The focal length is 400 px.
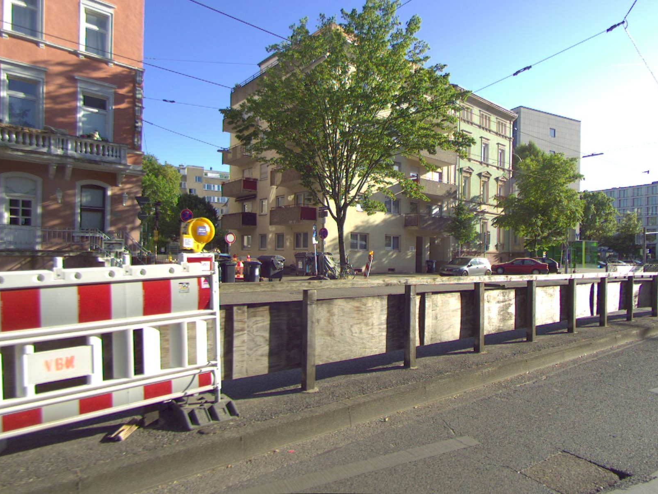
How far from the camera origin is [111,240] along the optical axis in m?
15.3

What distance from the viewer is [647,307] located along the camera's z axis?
32.2 feet

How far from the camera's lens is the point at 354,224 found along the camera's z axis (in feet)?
94.8

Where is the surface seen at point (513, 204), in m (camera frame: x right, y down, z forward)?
(16.39, -3.61, 36.13)

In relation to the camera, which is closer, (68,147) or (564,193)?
(68,147)

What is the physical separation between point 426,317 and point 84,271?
1566 cm

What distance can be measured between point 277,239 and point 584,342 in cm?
2697

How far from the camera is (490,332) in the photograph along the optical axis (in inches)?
265

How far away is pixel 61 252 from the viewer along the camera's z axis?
15.8m

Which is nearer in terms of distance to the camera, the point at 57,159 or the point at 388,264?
the point at 57,159

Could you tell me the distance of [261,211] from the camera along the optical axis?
33275 mm

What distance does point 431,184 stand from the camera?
32390 millimetres

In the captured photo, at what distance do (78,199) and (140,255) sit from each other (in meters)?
3.77

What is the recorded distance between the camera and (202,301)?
3.22 m

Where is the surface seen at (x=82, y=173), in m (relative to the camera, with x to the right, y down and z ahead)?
(-10.67, -3.04, 17.51)

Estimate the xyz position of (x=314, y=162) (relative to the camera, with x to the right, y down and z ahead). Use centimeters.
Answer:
(-81, -459, 2307)

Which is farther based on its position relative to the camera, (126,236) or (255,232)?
(255,232)

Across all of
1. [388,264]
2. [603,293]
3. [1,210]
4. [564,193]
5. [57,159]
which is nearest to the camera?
[603,293]

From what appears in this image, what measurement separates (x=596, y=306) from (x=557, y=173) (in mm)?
30710

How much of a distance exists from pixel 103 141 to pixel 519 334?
17.5 m

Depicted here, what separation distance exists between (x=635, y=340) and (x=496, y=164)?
125 feet

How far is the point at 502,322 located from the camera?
613cm

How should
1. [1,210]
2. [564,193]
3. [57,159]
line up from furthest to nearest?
1. [564,193]
2. [57,159]
3. [1,210]
